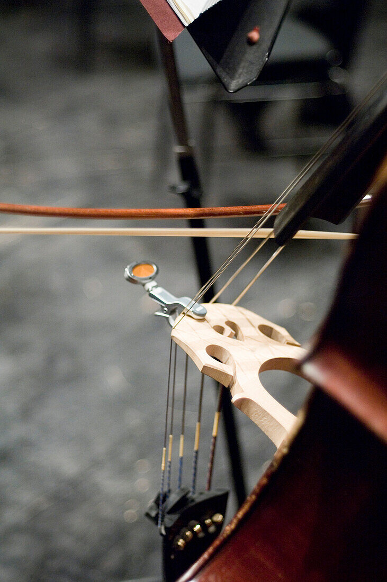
Query: camera to the metal clamp distance pls
[inches] A rough figure will do. Return JSON.
Result: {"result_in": 19}
Query: Planning a pinch grasp: is the metal clamp narrower than the 2 inches finger gap? Return JSON.
Result: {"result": true}
